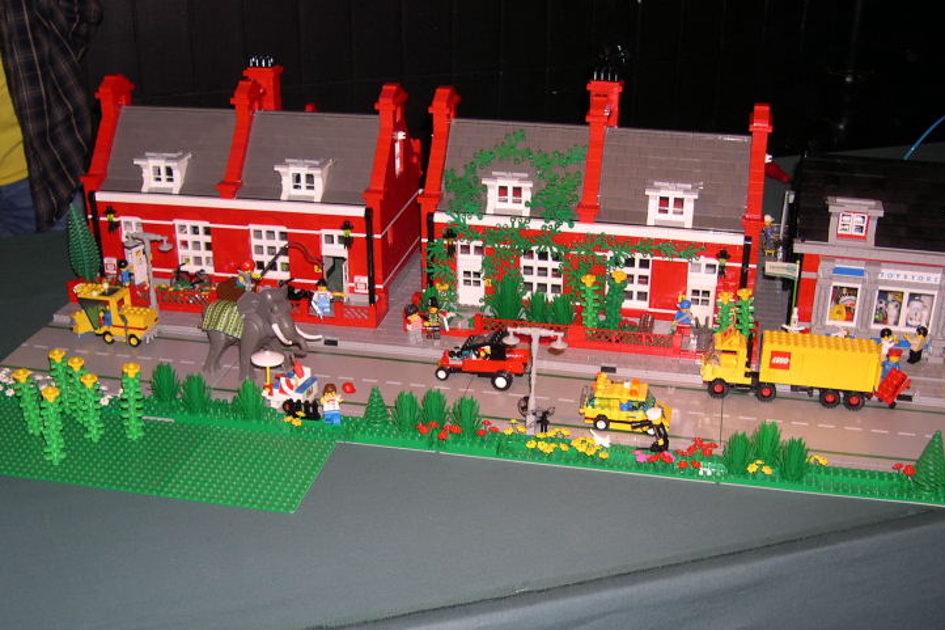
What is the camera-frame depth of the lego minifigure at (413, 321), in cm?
126.7
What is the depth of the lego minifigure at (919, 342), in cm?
119.4
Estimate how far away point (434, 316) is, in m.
1.257
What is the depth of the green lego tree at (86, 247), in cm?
136.9
